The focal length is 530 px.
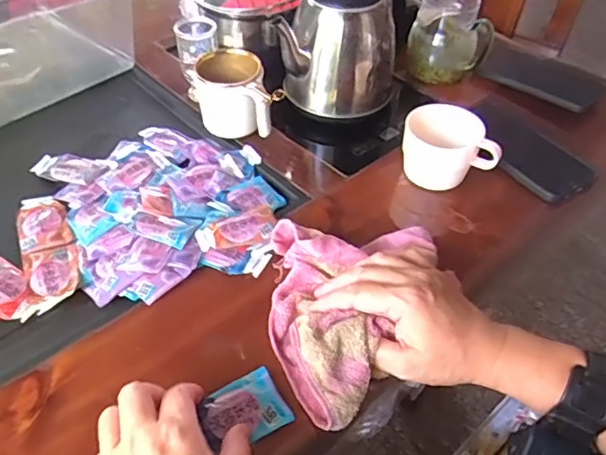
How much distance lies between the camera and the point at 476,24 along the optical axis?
683mm

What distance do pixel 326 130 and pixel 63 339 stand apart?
0.38m

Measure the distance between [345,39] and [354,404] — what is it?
0.40 metres

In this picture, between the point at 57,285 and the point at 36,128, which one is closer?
the point at 57,285

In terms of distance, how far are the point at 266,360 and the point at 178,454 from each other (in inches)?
5.19

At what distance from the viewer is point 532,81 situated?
789 millimetres

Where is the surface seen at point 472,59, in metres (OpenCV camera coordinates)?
(0.247, -0.244, 0.789)

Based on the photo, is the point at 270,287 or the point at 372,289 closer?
the point at 372,289

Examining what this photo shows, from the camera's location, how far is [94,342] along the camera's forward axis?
1.392ft

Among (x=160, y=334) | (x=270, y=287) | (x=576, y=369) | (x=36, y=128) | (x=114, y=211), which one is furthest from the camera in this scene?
(x=36, y=128)

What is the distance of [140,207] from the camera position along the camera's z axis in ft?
1.71

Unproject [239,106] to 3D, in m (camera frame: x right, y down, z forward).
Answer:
(-0.072, -0.134, 0.600)

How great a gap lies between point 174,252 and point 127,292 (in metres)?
0.05

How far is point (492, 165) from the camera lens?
548 mm

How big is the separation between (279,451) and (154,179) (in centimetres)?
32.0

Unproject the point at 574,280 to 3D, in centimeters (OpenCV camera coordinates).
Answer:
(75.4, 14.8, 147.3)

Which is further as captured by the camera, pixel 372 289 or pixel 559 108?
pixel 559 108

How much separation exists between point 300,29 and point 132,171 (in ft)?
0.91

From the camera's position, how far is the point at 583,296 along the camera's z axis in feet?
4.74

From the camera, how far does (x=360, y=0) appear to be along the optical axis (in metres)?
0.60

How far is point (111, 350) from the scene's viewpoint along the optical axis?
420mm

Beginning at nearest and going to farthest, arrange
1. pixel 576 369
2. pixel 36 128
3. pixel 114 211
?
pixel 576 369 → pixel 114 211 → pixel 36 128

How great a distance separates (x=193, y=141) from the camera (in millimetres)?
636
